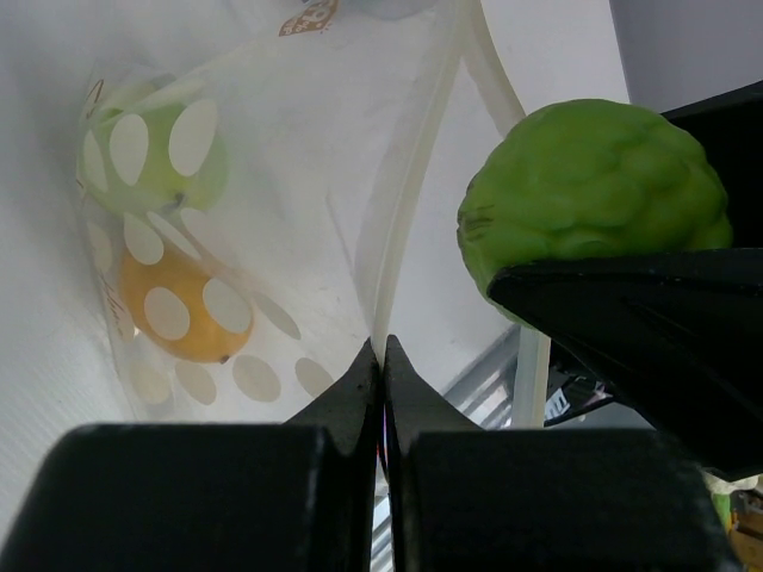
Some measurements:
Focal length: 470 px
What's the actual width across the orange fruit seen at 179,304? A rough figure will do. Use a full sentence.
The real width of the orange fruit seen at 179,304 is roughly 57 millimeters.
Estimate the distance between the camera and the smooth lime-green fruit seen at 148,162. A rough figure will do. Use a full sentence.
From the look of it, the smooth lime-green fruit seen at 148,162 is 279 millimeters from the camera.
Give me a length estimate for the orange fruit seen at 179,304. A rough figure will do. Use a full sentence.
A ruler laid along the orange fruit seen at 179,304 would read about 93 millimeters.
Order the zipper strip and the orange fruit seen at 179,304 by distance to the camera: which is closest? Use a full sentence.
When the zipper strip and the orange fruit seen at 179,304 are compared by distance to the camera, the closer is the orange fruit.
